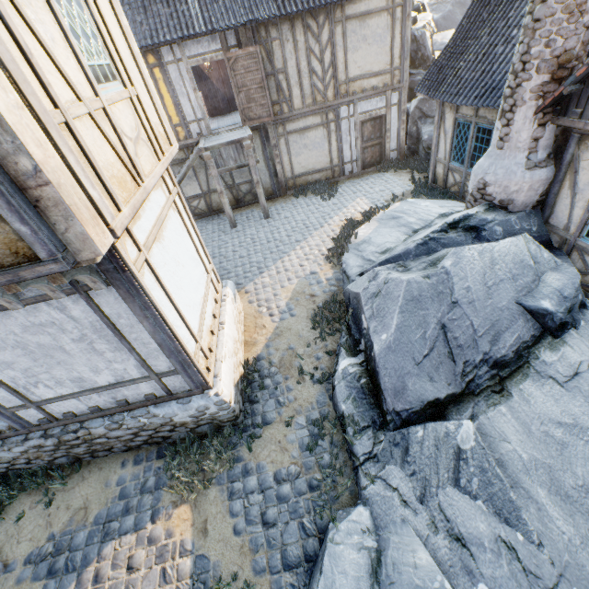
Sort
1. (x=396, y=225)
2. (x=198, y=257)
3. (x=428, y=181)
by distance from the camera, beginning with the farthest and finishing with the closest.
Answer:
(x=428, y=181) > (x=396, y=225) > (x=198, y=257)

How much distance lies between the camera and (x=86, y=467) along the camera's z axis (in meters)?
5.42

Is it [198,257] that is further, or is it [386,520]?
[198,257]

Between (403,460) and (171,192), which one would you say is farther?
(171,192)

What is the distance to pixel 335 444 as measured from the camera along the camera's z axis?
4.90m

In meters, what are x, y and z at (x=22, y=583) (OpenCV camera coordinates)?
(-3.96, 4.20, 4.29)

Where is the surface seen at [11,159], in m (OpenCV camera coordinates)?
(-2.05, -0.98, 2.13)

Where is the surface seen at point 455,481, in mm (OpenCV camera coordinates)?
(2160, 2519, 3961)

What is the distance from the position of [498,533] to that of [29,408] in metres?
6.77

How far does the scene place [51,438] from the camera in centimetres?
496

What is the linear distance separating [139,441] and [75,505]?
130 cm

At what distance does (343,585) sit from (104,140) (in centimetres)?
571

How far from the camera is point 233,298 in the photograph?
7035 millimetres

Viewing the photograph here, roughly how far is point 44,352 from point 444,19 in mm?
39197

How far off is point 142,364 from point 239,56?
10633mm

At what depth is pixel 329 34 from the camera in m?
10.2

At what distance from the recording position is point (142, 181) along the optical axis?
3.78 m

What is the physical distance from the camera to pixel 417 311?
514 centimetres

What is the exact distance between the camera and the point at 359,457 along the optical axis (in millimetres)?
4551

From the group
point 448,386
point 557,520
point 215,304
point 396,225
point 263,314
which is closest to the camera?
point 557,520

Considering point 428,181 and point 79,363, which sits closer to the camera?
point 79,363

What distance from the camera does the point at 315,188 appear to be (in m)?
12.8

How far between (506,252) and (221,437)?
639 centimetres
